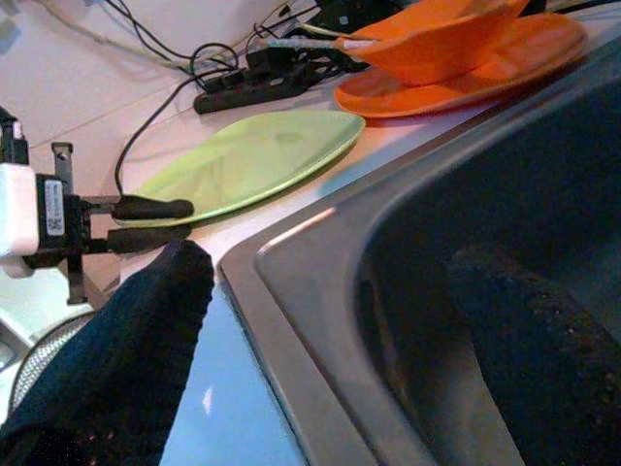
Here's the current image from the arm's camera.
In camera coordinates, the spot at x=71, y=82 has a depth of 0.685 m.
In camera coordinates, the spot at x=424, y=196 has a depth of 0.253 m.
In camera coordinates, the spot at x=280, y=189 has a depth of 0.286 m.
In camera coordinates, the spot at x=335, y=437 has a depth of 0.125 m.
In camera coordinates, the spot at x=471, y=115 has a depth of 0.300 m.
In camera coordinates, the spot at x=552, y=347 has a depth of 0.064 m.
